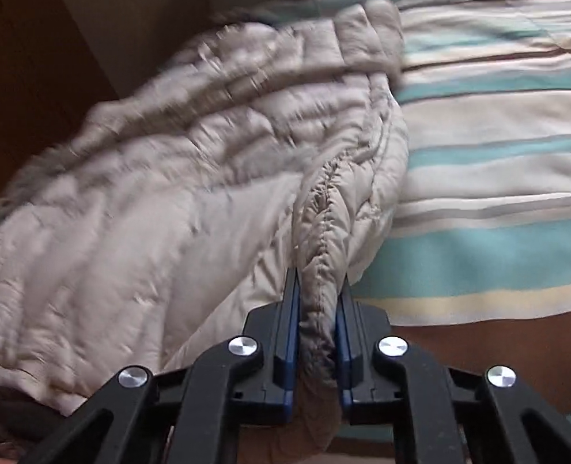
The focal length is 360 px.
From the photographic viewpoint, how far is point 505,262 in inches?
6.34

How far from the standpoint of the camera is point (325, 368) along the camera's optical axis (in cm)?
9.1

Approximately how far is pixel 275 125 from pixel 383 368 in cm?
25.0

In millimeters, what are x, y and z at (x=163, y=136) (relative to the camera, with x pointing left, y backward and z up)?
(150, -404, 113)

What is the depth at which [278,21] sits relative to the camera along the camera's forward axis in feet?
3.09

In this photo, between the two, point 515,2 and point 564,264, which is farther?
point 515,2

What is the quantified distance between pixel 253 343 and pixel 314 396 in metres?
0.03

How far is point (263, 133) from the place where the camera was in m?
0.29

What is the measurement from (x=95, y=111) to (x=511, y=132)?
64.0 cm

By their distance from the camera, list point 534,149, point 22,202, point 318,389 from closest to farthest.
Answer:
1. point 318,389
2. point 534,149
3. point 22,202

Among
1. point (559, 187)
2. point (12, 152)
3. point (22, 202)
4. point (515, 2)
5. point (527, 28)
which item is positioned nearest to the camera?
point (559, 187)

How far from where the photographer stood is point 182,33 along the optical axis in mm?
1455

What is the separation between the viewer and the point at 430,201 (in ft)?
0.69

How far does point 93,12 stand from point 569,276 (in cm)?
209.8

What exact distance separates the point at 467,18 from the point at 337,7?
2.058 feet

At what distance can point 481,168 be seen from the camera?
0.698 feet

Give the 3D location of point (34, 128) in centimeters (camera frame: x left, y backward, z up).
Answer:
(119.5, -130.7, 44.3)

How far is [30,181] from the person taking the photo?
2.416 ft

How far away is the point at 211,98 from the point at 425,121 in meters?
0.26

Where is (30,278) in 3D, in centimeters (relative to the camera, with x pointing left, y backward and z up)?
(24.5, -27.3, -5.2)

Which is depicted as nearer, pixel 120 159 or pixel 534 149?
pixel 534 149

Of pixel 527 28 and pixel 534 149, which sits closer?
pixel 534 149

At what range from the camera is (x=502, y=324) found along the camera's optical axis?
14.2cm
